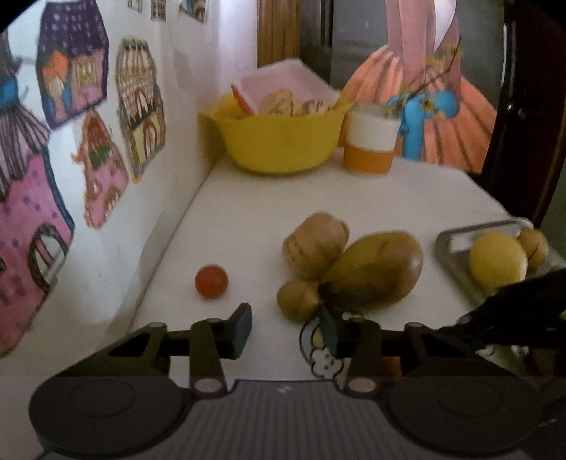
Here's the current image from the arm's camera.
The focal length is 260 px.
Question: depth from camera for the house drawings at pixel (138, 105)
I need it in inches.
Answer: 5.6 inches.

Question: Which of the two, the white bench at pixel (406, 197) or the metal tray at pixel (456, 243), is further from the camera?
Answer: The white bench.

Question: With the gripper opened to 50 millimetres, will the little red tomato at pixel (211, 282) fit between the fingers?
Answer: Yep.

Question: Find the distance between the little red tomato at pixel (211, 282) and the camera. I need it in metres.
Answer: 0.175 metres.

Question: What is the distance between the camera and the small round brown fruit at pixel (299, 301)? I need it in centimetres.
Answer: 15.9 centimetres.

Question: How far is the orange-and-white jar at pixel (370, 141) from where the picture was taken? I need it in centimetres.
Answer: 33.5 centimetres.

